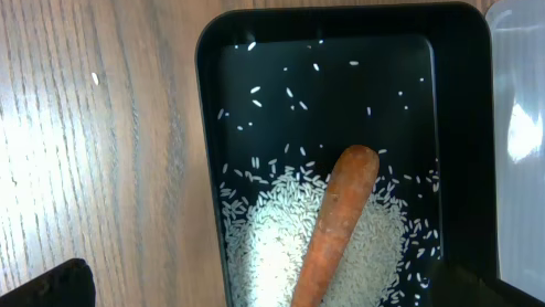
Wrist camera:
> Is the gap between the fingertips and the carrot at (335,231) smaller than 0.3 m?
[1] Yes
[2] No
1
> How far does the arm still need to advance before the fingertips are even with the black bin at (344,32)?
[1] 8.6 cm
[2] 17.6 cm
2
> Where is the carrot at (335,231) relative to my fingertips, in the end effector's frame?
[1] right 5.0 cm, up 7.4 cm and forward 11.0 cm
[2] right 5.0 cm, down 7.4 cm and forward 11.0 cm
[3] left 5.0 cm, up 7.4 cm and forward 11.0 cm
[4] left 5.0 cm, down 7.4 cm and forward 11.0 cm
2
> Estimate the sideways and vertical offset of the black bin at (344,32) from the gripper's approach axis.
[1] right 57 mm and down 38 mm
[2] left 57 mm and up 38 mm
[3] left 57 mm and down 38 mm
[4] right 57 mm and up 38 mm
4
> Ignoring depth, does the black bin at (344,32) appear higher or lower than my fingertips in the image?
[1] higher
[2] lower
1
